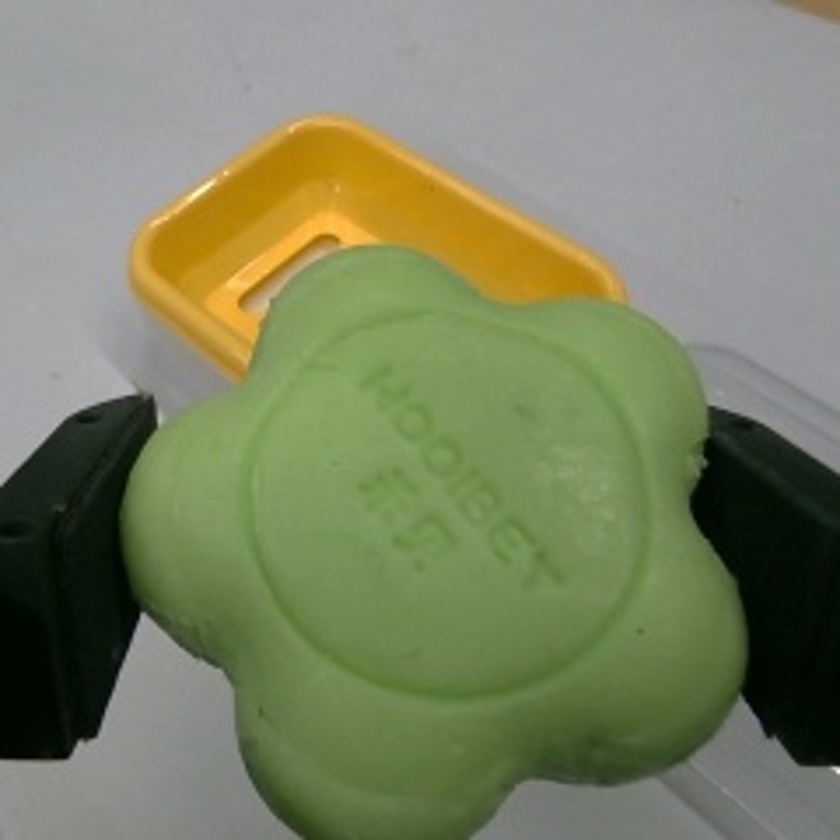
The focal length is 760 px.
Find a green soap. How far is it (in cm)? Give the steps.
Location: (414, 544)
Edges: (136, 589), (687, 494)
Apparent size = sqrt((687 - 136)^2 + (589 - 494)^2) = 559 px
Physical size: about 5.5 cm
Depth = focal length * physical size / apparent size = 760 * 5.5 / 559 = 7.5 cm
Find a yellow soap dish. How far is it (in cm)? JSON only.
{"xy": [327, 187], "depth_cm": 26.0}
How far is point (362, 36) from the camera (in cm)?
33.4
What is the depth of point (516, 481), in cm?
6.9
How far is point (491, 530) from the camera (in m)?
0.07
